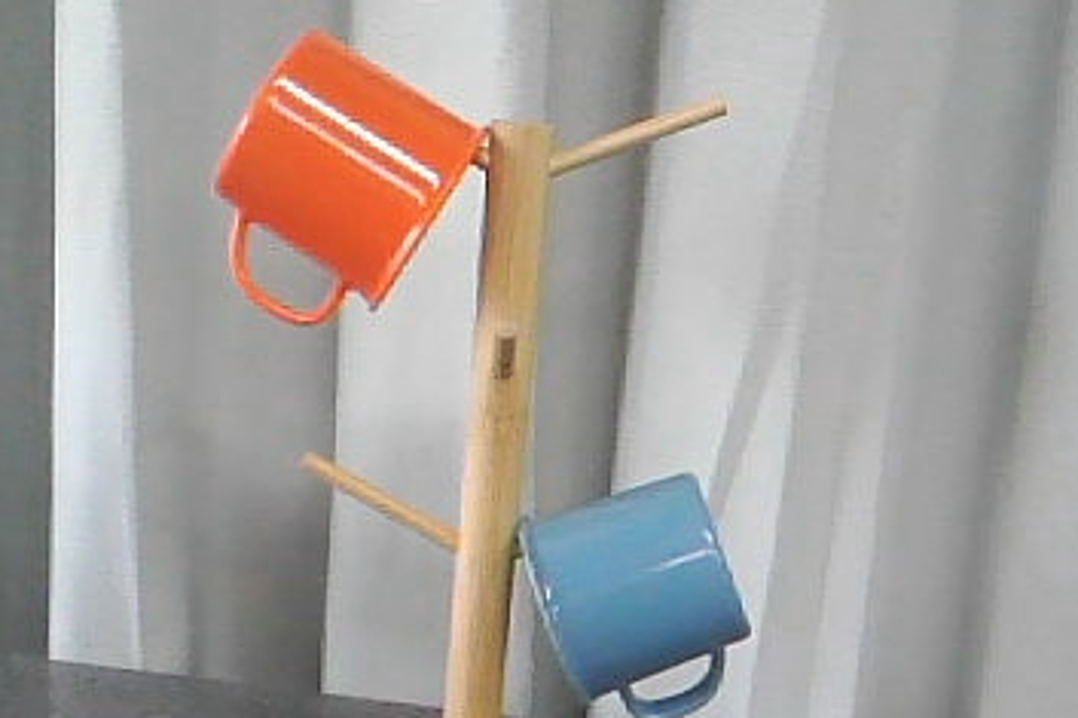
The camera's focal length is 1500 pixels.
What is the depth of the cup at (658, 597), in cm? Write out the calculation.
Real size ≈ 6.7 cm
Edges: (550, 637), (728, 573)
Size in pixels = √((728 − 550)² + (637 − 573)²) = 189 px
Distance = focal length × real size / size in pixels = 1500 × 6.7 / 189 = 53.2 cm
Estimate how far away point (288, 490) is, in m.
0.74
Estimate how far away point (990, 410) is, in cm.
67.8
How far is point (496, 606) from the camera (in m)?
0.55
